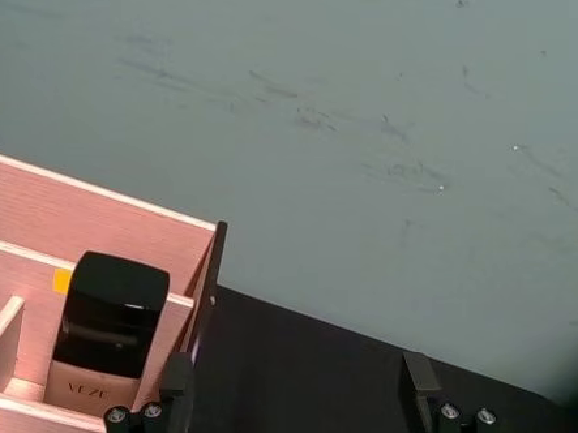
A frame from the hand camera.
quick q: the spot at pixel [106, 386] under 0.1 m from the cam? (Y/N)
N

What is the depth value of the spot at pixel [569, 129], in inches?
~15.5 in

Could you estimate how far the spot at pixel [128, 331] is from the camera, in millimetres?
~201 mm

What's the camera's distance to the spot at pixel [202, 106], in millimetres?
~396 mm

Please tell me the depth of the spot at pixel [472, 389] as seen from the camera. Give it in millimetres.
~469 mm

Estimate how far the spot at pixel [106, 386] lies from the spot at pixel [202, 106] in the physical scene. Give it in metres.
~0.240 m

